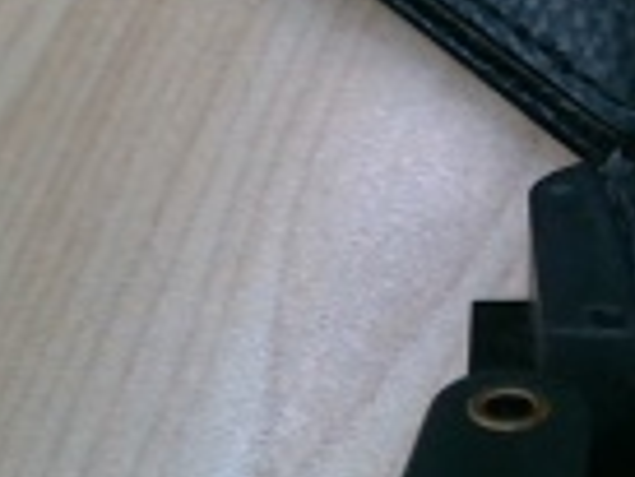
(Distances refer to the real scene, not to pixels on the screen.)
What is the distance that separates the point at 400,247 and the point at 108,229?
34 mm

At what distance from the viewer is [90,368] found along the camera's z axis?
4.70 inches

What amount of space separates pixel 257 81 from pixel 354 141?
0.014 m

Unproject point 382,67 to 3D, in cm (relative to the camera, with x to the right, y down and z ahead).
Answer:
(0.8, -2.0, 11.9)

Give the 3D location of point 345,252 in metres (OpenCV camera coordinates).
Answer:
(0.004, 0.002, 0.116)

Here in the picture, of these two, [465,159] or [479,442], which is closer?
[479,442]

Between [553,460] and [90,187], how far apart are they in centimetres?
7.4

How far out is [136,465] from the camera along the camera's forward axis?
0.117 metres

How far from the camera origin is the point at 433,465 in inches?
2.66

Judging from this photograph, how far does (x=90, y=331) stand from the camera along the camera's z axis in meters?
0.120

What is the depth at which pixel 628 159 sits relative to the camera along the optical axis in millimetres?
92

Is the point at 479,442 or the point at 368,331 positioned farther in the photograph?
the point at 368,331

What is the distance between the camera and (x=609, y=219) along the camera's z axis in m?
0.086

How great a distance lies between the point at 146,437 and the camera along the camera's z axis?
11.7cm

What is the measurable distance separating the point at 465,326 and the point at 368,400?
0.044ft

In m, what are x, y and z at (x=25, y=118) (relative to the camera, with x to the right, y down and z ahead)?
(-0.034, -0.014, 0.126)

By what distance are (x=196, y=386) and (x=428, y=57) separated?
46mm

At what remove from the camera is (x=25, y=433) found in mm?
120

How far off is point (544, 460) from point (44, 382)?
0.230ft

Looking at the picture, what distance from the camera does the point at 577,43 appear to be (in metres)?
0.099
